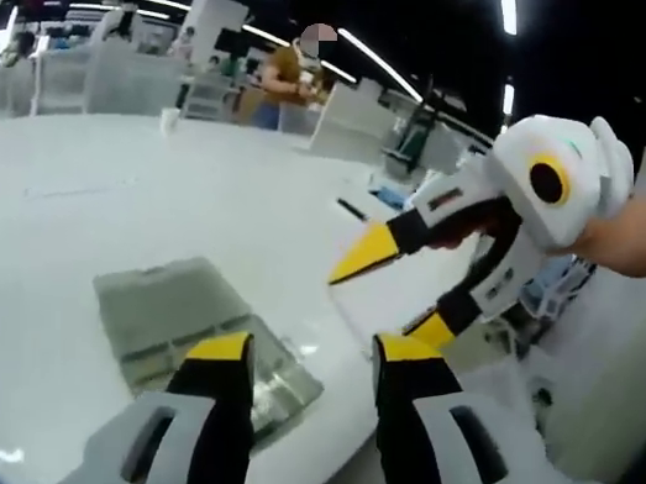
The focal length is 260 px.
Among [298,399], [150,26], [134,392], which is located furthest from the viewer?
[150,26]

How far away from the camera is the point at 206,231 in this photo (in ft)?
1.404

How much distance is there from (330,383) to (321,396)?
0.024 m

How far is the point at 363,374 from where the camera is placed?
32.4cm

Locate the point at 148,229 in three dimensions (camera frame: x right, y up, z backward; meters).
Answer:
(-0.284, 0.017, -0.361)

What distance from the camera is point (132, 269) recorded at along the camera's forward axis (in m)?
0.286

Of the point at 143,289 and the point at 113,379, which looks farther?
the point at 143,289

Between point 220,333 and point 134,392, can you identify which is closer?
point 134,392

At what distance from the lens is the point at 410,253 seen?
5.97 inches

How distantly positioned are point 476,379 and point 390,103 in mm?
5867

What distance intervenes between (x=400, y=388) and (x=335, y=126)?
1.246 m

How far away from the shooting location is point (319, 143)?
117.3cm

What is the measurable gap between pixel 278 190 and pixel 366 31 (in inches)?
194.18

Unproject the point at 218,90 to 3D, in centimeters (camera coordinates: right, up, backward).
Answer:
(-109.3, 157.9, -226.4)

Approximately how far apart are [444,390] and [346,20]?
5430mm

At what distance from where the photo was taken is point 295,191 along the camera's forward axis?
2.426ft

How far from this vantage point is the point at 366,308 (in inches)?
17.62

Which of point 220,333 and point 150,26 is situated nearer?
point 220,333

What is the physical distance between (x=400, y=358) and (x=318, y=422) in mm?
221

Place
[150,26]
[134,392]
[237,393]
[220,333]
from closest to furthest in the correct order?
[237,393] < [134,392] < [220,333] < [150,26]

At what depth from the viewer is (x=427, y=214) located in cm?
15.3

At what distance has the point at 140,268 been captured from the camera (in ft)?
0.969

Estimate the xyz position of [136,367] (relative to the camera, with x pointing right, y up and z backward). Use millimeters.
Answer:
(-167, -119, -174)
